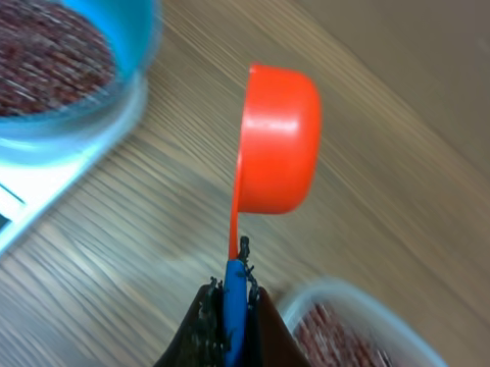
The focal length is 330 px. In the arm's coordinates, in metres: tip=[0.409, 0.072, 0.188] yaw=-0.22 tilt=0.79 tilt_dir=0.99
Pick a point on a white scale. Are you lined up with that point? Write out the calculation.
White scale: at (13, 185)
Spot straight below the gripper: (163, 290)
Offset right in the image ≈ -0.116 m
Offset up in the image ≈ 0.073 m
Image right, in the arm's axes = (cos(yaw), sin(yaw)) = (cos(-0.22), sin(-0.22)) = (0.976, -0.218)
Image up, in the arm's axes = (-sin(yaw), cos(yaw)) = (0.218, 0.976)
Move = offset right · image right + offset up · image up = -0.116 · (0.976, -0.218) + 0.073 · (0.218, 0.976) = (-0.097, 0.097) m
Goal = tip + move = (0.409, 0.072) + (-0.097, 0.097) = (0.312, 0.169) m
Length of the move = √((-0.097)² + 0.097²) = 0.137 m
Lined up (within 0.02 m)? 0.137 ≥ 0.02, so no
